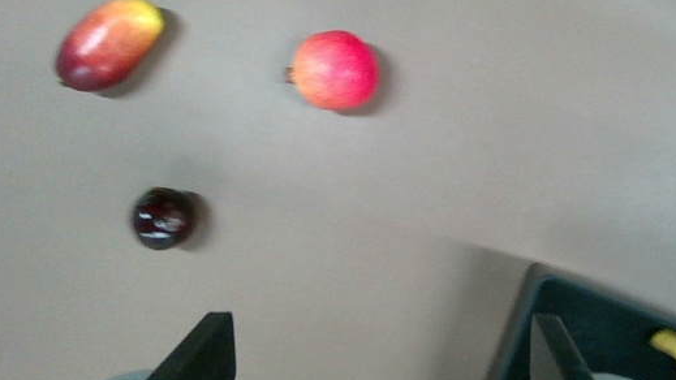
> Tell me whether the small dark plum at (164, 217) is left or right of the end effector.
left
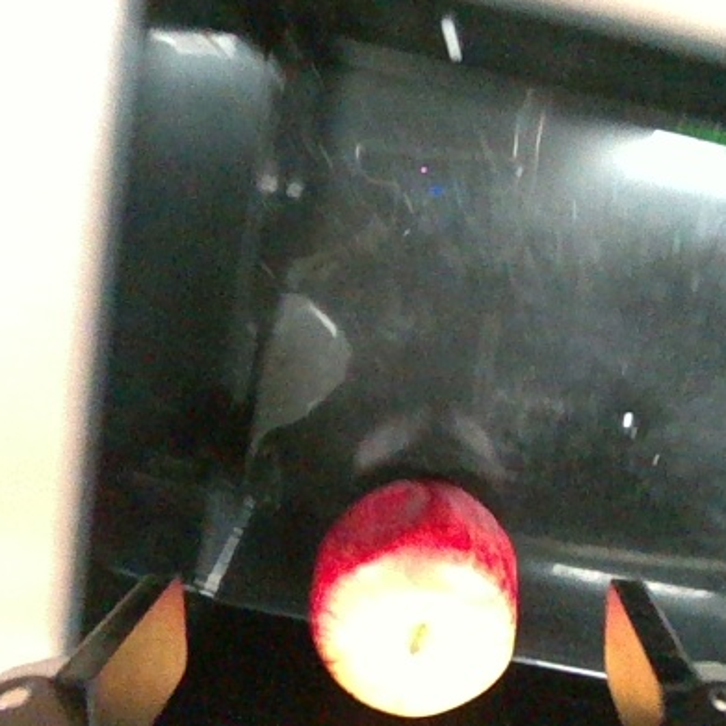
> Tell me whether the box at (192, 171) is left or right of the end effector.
left
